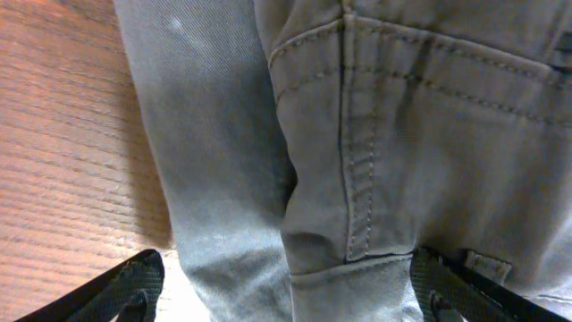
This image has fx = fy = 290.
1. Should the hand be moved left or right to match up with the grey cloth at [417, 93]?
Right.
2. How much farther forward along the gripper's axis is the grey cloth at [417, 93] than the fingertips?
Roughly 0.4 inches ahead of the tips.
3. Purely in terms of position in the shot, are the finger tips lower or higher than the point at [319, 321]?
The finger tips are higher in the shot.
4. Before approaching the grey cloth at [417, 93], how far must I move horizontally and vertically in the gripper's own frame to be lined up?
The gripper should go 1.5 inches to the right and 2.1 inches up.
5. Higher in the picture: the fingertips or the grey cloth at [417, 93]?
In the picture, the grey cloth at [417, 93] appears higher than the fingertips.
